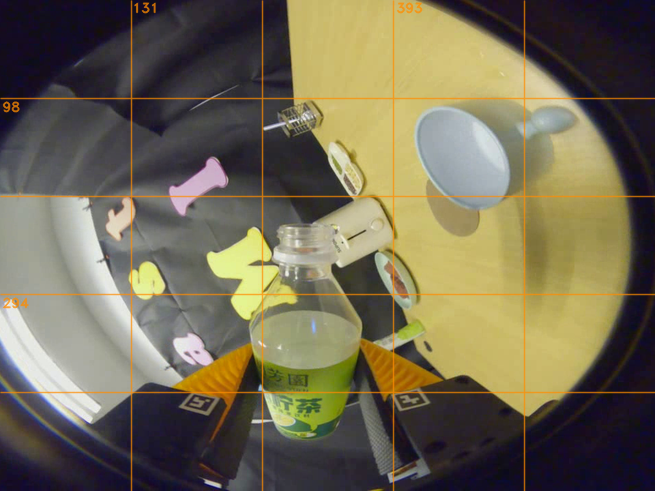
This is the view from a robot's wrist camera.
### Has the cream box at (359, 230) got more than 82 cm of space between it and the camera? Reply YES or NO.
NO

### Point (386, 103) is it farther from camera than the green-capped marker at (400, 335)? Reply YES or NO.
NO

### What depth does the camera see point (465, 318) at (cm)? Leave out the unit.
40

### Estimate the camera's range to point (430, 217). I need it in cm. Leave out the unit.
40

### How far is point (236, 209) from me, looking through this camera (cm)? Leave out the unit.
79

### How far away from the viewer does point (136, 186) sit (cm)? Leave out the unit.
77

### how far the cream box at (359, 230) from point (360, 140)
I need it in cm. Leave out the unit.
26

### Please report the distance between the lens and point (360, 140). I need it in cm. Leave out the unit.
48

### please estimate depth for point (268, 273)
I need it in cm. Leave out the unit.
85

